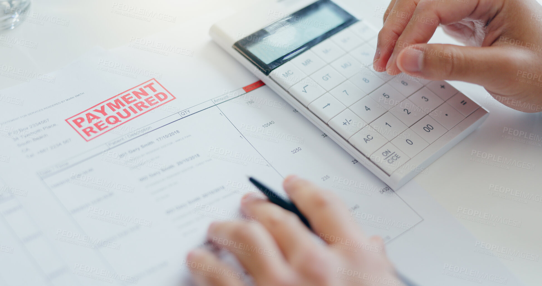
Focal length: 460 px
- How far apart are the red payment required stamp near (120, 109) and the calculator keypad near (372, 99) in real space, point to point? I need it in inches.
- Approx. 6.9 in.
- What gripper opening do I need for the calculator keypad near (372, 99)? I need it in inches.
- Approx. 3.1 in.
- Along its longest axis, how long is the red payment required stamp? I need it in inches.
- Approx. 2.7 in.
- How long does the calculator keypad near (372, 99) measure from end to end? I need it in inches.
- Approx. 4.8 in.
